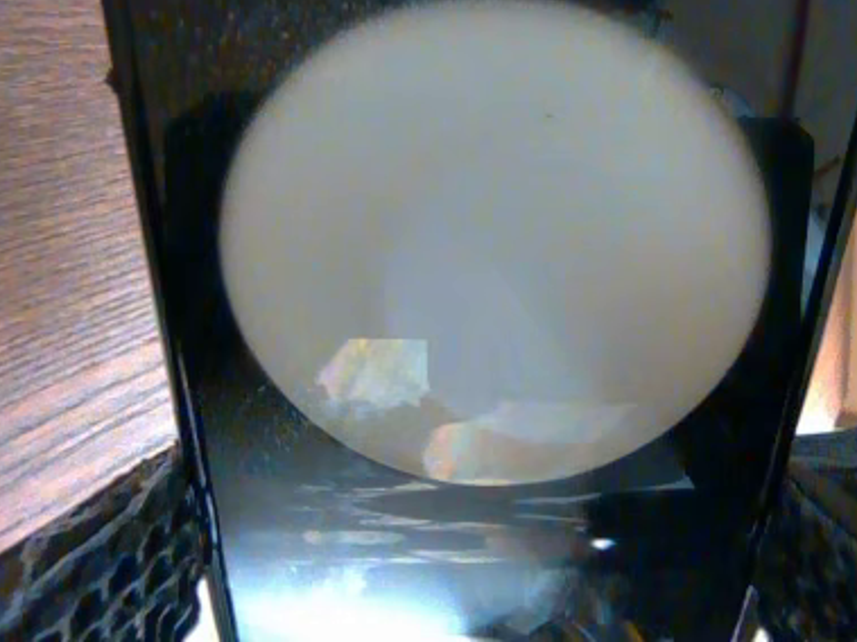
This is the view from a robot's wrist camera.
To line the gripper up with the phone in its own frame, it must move 0.06 meters up.
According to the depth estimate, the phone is 0.07 meters from the camera.
